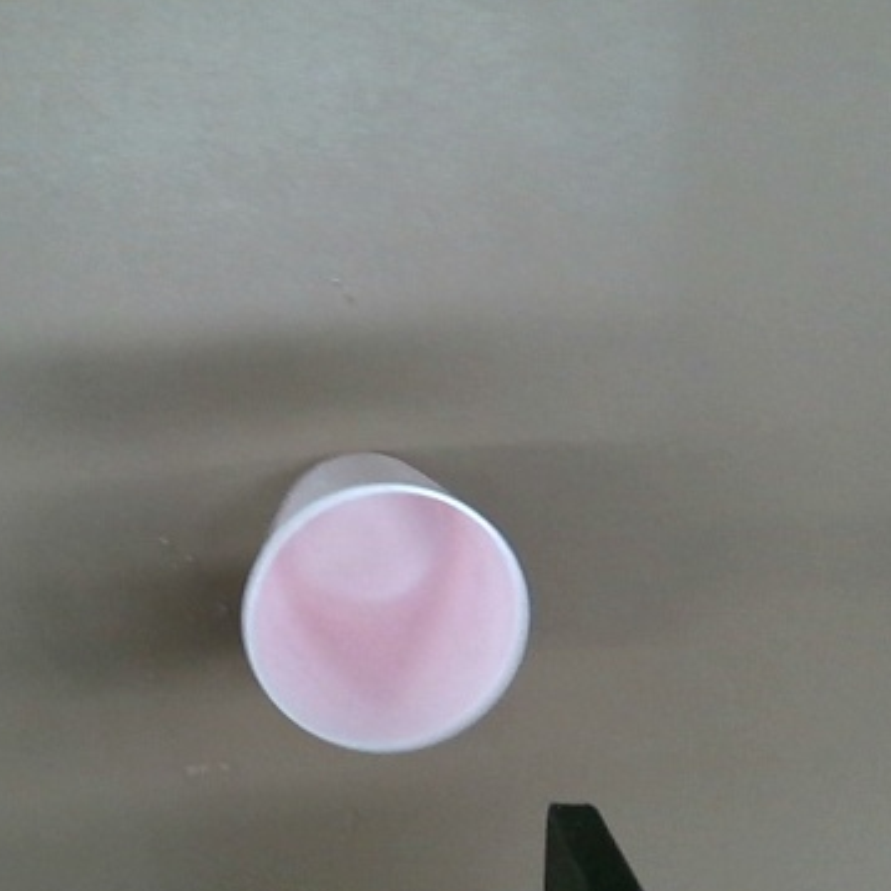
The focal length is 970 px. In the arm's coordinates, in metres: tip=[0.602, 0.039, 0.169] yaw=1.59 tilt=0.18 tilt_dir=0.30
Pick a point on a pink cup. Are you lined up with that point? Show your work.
Pink cup: at (387, 598)
Going straight down, the gripper lands at: (268, 592)
Gap right in the picture ~ 0.040 m
Gap up in the picture ~ -0.035 m
Picture right, in the arm's axes = (cos(yaw), sin(yaw)) = (cos(1.59), sin(1.59)) = (-0.019, 1.000)
Picture up, in the arm's axes = (-sin(yaw), cos(yaw)) = (-1.000, -0.019)
Move = gap right * picture right + gap up * picture up = 0.040 * (-0.019, 1.000) + (-0.035) * (-1.000, -0.019) = (0.034, 0.041) m
Target = tip + move = (0.602, 0.039) + (0.034, 0.041) = (0.636, 0.080) m
Distance to move = sqrt(0.034**2 + 0.041**2) = 0.053 m
Lined up (within 0.02 m)? 0.053 >= 0.02, so no
